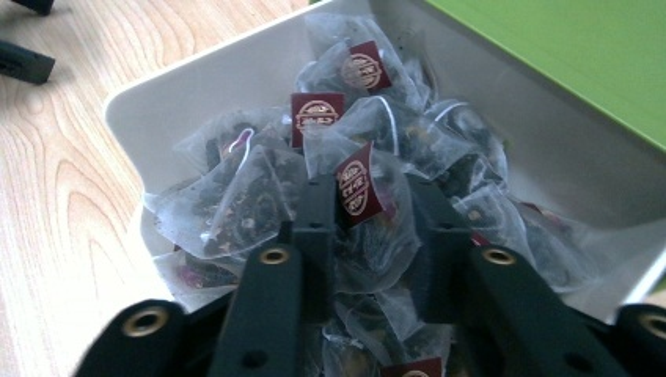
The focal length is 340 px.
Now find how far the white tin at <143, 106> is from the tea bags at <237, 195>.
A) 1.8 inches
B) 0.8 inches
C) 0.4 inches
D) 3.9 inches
A)
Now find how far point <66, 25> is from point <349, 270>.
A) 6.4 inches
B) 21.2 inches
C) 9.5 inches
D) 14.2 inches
D)
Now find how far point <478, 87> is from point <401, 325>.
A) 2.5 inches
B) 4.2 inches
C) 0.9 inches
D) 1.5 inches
B)
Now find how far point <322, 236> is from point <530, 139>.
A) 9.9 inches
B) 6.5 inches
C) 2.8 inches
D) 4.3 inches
D)
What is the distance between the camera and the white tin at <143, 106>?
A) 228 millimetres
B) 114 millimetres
B)
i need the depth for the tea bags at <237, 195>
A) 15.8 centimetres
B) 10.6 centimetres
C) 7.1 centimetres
B)
